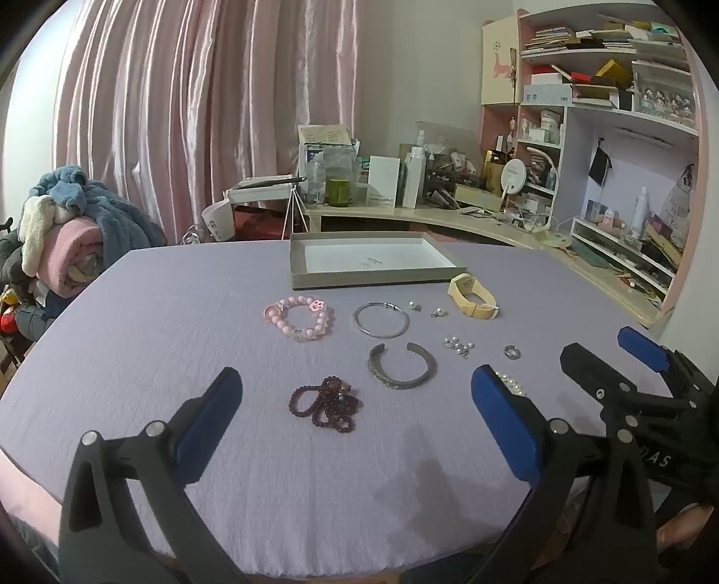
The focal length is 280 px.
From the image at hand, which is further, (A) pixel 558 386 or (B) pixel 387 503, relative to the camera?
(A) pixel 558 386

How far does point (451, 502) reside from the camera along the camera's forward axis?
0.15 m

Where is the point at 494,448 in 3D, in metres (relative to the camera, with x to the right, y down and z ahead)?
(0.120, 0.136, 0.193)

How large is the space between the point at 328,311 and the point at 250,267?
0.644 feet

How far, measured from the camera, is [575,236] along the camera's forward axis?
0.80m

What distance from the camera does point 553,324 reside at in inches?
14.28

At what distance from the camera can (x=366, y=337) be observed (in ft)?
1.06

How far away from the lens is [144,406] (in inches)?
7.67

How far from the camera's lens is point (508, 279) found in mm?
494

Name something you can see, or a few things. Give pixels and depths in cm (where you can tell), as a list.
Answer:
- pink bead bracelet (300, 317)
- cluttered desk (450, 211): 104.5 cm
- grey cuff (401, 372): 27.6 cm
- dark red bead strand (326, 403)
- thin silver bangle (381, 320)
- shallow grey tray (373, 282): 42.5 cm

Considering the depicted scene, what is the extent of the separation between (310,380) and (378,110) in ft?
4.05

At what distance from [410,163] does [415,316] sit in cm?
76.4

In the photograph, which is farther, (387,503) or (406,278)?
(406,278)

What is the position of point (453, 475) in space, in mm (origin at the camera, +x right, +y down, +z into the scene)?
(75, 144, 174)

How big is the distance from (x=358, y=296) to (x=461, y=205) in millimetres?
929

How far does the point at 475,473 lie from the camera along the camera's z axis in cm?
17.4

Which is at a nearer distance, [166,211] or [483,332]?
[483,332]

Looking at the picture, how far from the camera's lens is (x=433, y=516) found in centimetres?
14.5
